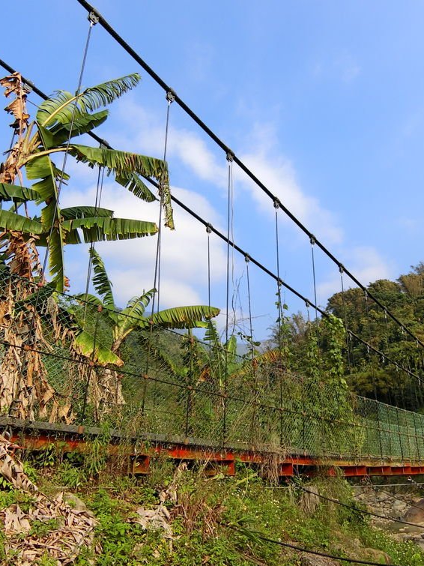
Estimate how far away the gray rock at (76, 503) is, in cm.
259.0
